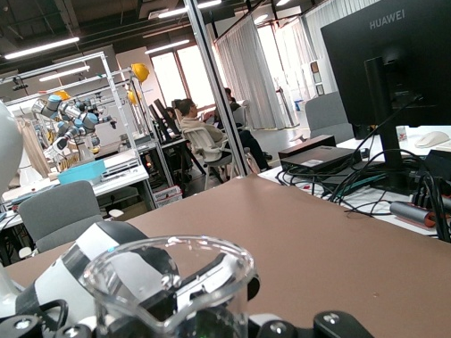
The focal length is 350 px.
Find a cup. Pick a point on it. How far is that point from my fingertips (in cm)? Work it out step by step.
Where the fingertips would meet: at (186, 294), depth ≈ 16.4 cm
Cup: at (170, 294), depth ≈ 11.3 cm
Ahead = object depth - fingertip depth = 11.3 - 16.4 = -5.1 cm
Right of the fingertips ≈ -0.2 cm
Down from the fingertips ≈ -1.8 cm
Straight-line distance = √(ahead² + right² + down²) = √((-5.1)² + (-0.2)² + (-1.8)²) = 5.4 cm
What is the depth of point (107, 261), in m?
0.122
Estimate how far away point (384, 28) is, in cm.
82.3
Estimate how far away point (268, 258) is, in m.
0.712
